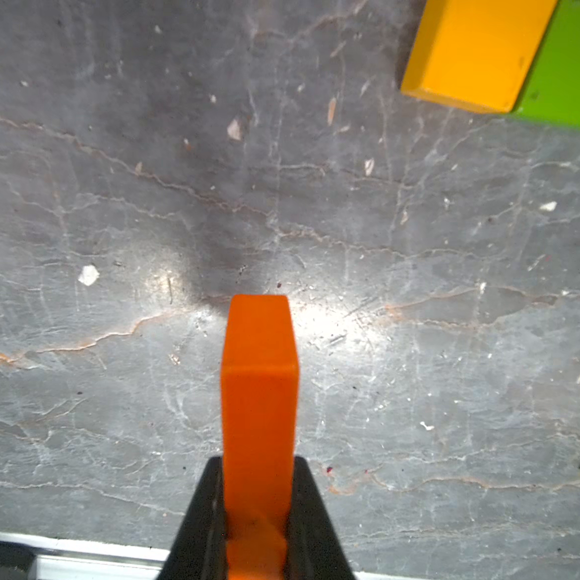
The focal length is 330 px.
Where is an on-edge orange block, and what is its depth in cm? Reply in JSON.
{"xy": [477, 38], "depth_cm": 8.8}
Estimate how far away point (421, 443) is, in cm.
16.7
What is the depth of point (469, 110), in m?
0.107
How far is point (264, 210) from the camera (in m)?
0.117
